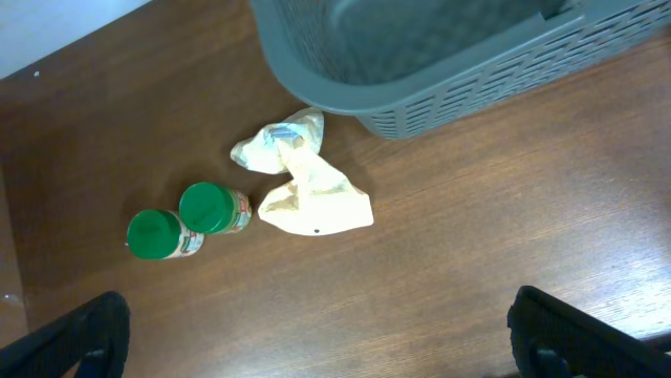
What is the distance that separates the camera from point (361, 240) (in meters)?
0.47

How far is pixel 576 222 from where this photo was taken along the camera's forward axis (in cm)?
41.7

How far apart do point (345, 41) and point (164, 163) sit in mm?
346

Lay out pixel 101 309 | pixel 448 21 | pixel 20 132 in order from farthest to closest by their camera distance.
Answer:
1. pixel 20 132
2. pixel 448 21
3. pixel 101 309

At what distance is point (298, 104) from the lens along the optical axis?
1.691ft

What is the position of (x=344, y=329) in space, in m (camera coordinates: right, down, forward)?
(0.010, 0.189, 0.461)

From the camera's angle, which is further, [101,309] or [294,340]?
[294,340]

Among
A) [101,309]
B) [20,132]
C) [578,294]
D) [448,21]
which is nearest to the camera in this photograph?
[101,309]

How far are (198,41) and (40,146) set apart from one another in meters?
0.35

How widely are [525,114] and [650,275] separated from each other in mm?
236

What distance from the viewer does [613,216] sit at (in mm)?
409

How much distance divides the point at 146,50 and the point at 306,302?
1.667 ft

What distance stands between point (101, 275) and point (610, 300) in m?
0.73

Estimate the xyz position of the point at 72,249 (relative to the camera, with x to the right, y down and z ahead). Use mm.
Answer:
(-448, 101, 571)

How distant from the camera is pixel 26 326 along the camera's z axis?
1.872 feet

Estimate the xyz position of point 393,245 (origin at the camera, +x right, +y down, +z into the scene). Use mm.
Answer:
(77, 75, 460)

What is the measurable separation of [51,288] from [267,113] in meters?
0.47

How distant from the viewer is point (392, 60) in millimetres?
468

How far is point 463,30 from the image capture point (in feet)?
1.49

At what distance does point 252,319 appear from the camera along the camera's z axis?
0.49 m

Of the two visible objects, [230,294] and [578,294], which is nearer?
[578,294]

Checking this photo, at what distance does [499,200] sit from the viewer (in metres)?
0.44
